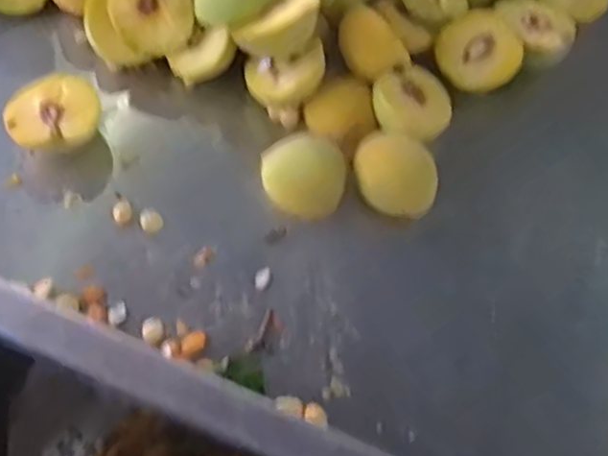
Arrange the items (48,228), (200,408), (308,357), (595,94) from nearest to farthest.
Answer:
(200,408) → (308,357) → (48,228) → (595,94)

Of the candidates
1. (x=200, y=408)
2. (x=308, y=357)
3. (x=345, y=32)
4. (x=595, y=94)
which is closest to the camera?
(x=200, y=408)

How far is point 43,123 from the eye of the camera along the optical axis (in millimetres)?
473

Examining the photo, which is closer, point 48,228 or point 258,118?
point 48,228

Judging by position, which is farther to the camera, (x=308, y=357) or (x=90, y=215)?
(x=90, y=215)

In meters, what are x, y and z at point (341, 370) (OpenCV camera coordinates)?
(0.024, 0.089, 0.430)

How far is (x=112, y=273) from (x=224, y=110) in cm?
16.2

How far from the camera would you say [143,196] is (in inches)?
18.88

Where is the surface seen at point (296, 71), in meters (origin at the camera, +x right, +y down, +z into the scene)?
(-0.005, -0.113, 0.498)

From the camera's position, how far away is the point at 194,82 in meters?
0.535

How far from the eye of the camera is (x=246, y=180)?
49.3cm

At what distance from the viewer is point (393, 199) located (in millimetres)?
478

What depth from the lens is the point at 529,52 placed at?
0.534 metres

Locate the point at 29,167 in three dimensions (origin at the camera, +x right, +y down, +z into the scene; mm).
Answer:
(-199, -44, 496)

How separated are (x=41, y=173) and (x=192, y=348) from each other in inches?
7.00

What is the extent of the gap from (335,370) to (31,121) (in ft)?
0.874

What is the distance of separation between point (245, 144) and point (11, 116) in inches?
6.47

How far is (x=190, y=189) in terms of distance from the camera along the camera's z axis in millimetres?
485

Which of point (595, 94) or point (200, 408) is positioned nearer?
point (200, 408)

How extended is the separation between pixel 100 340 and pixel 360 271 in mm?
188

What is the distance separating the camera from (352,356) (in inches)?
17.27

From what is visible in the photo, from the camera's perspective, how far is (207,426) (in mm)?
360

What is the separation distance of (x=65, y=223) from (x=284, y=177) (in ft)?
0.506
